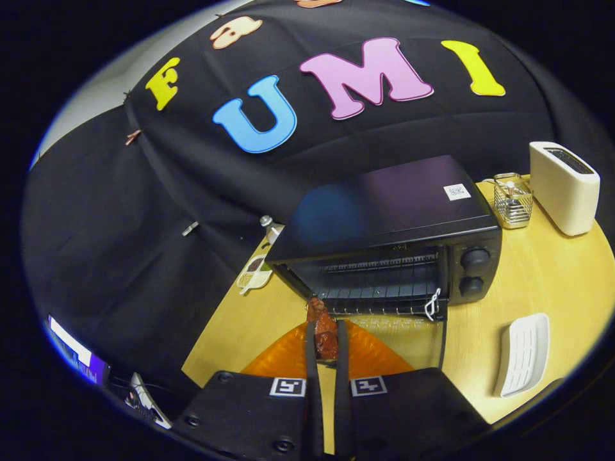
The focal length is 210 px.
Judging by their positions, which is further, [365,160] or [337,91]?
[365,160]

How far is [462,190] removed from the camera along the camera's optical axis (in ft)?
0.681

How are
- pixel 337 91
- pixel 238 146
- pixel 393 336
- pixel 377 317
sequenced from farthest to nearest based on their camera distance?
1. pixel 238 146
2. pixel 337 91
3. pixel 377 317
4. pixel 393 336

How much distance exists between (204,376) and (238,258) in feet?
2.502

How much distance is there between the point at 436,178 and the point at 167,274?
1098 mm

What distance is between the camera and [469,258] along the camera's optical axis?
17.3cm

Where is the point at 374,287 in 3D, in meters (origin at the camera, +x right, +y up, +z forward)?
(0.124, -0.121, 0.363)

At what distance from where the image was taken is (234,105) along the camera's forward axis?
2.026ft

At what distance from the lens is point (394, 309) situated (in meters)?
0.287

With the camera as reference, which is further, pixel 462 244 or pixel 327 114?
pixel 327 114

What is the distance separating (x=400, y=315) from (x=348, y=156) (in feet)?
1.908

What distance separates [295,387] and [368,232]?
210 mm

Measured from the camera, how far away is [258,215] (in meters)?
0.962

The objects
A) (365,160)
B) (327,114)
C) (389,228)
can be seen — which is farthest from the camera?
(365,160)

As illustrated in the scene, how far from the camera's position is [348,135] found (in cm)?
61.3

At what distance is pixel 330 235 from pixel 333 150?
507 mm

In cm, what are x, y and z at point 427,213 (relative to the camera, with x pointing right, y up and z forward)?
(13.7, 2.4, 21.3)

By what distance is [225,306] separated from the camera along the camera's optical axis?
2.002 feet

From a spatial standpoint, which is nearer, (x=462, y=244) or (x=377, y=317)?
(x=462, y=244)

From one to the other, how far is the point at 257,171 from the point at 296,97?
1.232 feet

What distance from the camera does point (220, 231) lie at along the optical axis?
1.033 meters

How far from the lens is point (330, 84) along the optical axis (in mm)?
500

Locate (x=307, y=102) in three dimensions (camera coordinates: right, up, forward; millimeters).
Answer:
(-11, 481, 566)
